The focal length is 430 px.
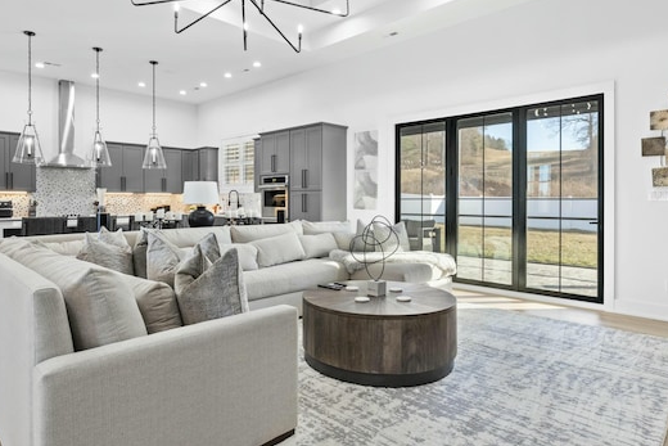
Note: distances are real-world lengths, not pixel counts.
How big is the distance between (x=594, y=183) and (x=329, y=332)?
11.8ft

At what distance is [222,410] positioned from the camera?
1682mm

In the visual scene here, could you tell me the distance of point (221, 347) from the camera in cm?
166

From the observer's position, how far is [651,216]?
14.1ft

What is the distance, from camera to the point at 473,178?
18.2ft

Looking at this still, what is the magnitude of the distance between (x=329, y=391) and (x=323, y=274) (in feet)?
6.19

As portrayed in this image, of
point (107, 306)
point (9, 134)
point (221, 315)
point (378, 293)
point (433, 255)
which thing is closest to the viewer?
point (107, 306)

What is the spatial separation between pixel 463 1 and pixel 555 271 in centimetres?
320

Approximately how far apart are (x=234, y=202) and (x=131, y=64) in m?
3.31

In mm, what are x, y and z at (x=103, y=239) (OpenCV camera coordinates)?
(-1518, 109, 2766)

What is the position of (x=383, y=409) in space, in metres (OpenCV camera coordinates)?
(0.26, 0.98, 2.32)

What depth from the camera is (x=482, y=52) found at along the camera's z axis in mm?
5321

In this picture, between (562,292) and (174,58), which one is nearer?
(562,292)

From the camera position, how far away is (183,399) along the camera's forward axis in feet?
5.08

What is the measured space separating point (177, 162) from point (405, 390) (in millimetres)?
8267

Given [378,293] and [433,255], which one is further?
[433,255]

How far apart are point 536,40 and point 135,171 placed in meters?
7.45

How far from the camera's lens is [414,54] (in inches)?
234

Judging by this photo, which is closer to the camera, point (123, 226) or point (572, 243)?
point (572, 243)

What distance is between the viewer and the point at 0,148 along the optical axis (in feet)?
22.5

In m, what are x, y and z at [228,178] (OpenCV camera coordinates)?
(-2.30, -0.98, 9.18)

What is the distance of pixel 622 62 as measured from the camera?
438 cm

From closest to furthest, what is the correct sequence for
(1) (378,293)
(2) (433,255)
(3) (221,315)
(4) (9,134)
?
(3) (221,315) < (1) (378,293) < (2) (433,255) < (4) (9,134)
